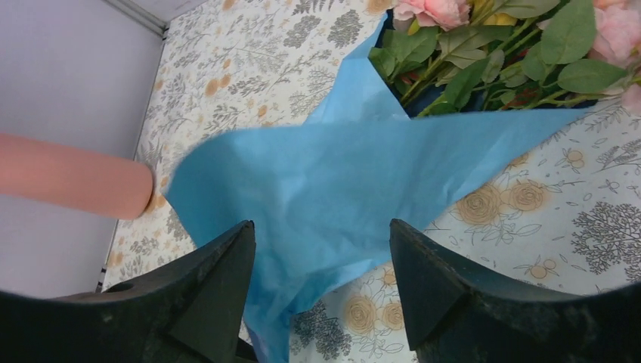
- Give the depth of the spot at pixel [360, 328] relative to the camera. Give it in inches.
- 13.8 inches
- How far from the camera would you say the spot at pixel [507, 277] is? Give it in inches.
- 3.2 inches
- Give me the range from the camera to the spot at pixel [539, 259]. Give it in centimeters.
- 27.9 centimeters
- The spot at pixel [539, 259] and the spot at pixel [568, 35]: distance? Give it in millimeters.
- 182 millimeters
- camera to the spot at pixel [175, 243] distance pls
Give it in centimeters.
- 57.9 centimeters
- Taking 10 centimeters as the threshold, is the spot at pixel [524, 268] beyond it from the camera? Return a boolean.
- true
